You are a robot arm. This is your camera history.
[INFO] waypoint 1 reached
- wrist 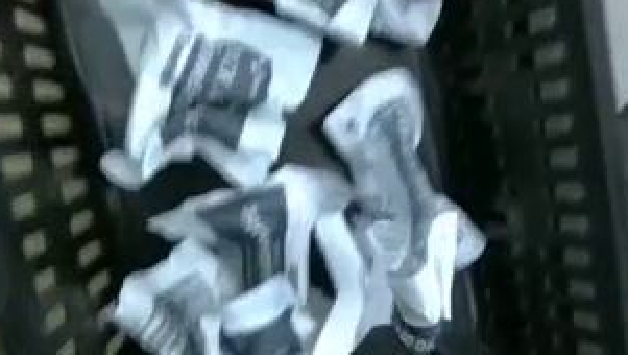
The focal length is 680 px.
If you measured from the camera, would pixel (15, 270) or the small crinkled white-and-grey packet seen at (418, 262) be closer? pixel (15, 270)
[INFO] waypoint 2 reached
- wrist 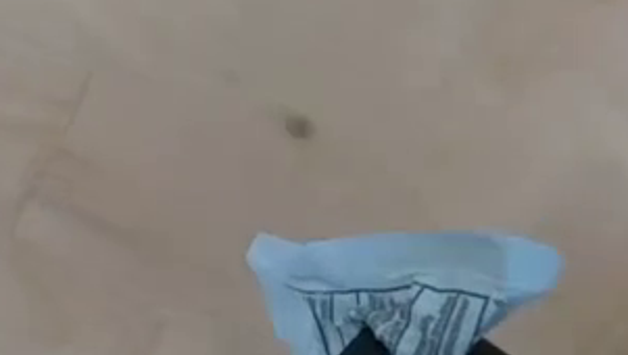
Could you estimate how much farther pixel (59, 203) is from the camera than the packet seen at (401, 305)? 6 cm
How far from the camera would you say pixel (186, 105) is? 16 cm
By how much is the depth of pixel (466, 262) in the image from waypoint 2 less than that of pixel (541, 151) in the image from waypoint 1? 3 cm
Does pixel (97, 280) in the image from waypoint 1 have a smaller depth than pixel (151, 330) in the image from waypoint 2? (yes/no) yes
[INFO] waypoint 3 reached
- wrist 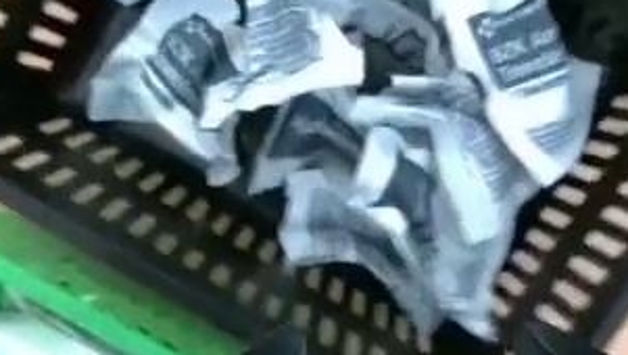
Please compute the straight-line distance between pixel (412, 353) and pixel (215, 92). 8 cm
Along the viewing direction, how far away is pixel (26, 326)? 17 cm
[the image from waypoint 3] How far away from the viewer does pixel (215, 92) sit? 16 cm
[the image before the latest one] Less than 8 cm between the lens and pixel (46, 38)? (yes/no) no
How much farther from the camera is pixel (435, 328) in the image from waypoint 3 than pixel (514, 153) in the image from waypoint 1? 2 cm
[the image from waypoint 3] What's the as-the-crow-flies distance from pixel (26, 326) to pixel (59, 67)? 7 cm
